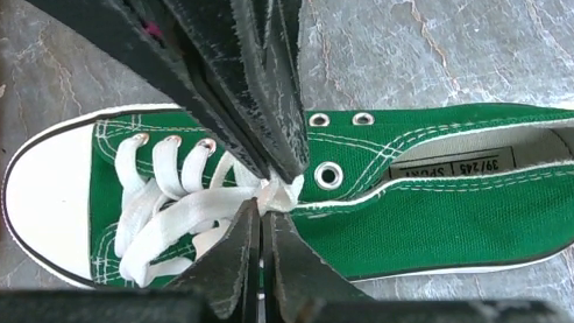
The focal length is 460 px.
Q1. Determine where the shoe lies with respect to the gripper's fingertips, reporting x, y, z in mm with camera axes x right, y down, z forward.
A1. (76, -7, 8)

